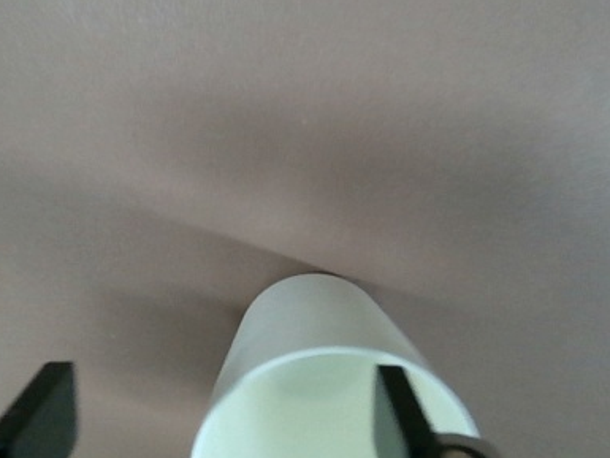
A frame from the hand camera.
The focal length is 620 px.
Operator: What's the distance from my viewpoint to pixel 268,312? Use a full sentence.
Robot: In this image, the depth of pixel 268,312 is roughly 205 millimeters.
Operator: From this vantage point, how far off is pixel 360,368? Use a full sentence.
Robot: The distance from the camera to pixel 360,368 is 252 millimeters.
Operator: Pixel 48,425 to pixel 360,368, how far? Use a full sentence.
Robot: The distance of pixel 48,425 from pixel 360,368 is about 140 millimeters.
